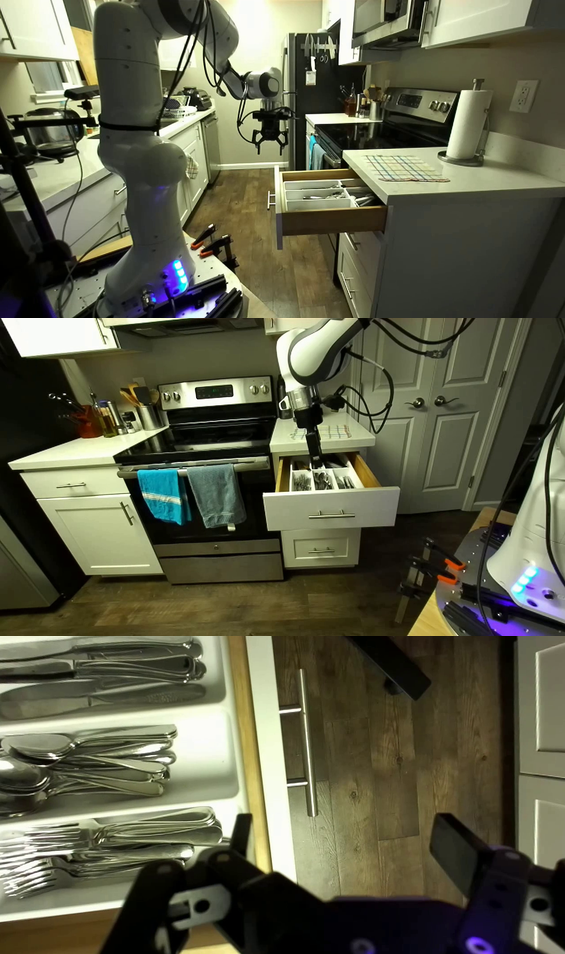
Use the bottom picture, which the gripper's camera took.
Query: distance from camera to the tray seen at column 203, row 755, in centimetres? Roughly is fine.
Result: 37
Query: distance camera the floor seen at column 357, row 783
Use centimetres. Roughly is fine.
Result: 112
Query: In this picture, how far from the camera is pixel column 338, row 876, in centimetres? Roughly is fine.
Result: 117
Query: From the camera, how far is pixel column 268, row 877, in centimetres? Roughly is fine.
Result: 10
